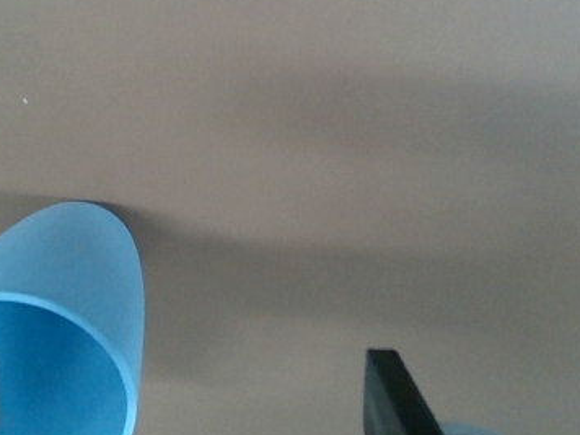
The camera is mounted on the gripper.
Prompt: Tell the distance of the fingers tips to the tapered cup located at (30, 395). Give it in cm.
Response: 11.0 centimeters

